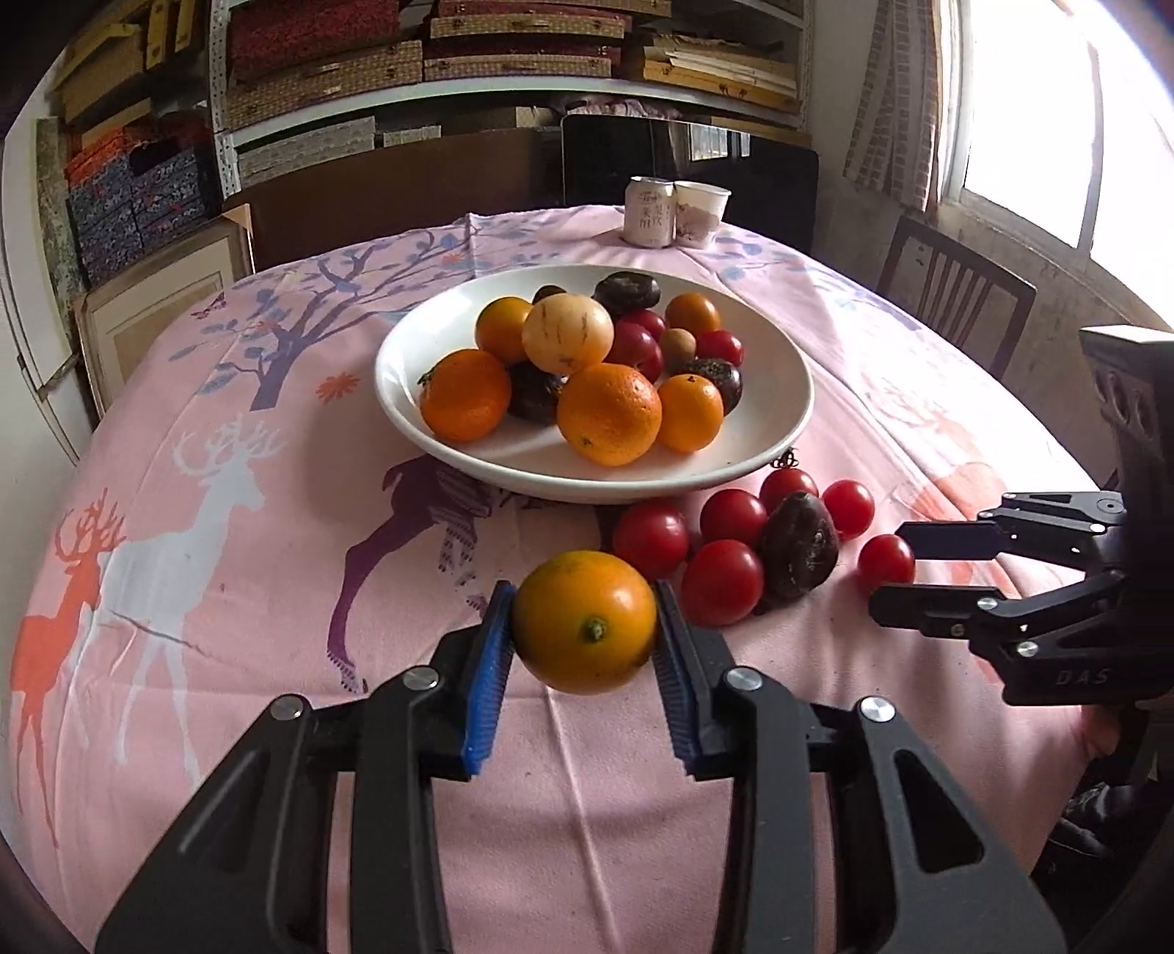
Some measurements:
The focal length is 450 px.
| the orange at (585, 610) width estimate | 34 millimeters. |
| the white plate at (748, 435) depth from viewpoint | 230 millimeters. |
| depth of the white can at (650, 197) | 467 millimeters. |
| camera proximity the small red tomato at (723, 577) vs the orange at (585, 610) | The orange. |
